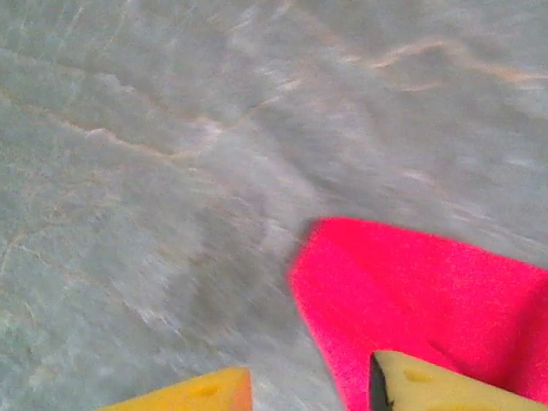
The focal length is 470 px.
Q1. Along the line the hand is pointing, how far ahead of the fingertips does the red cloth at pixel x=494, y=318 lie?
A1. 0.100m

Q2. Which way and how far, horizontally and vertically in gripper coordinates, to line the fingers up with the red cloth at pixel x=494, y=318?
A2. 0.084m right; 0.066m down

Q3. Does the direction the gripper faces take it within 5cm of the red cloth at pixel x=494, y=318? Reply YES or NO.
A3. NO

